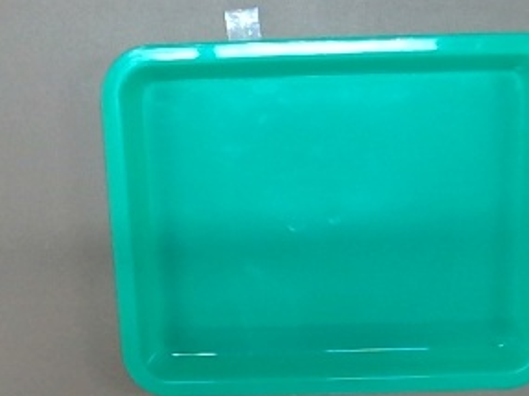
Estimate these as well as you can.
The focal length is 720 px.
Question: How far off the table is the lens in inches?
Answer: 21.3 in.

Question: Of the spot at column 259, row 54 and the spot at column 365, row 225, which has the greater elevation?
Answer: The spot at column 259, row 54.

